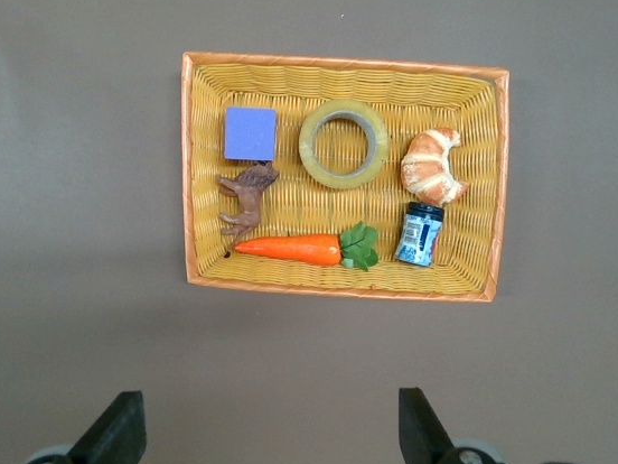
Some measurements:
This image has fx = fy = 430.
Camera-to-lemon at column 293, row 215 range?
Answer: Not found.
What is the depth value of the tray at column 466, row 103?
Answer: 56.3 centimeters.
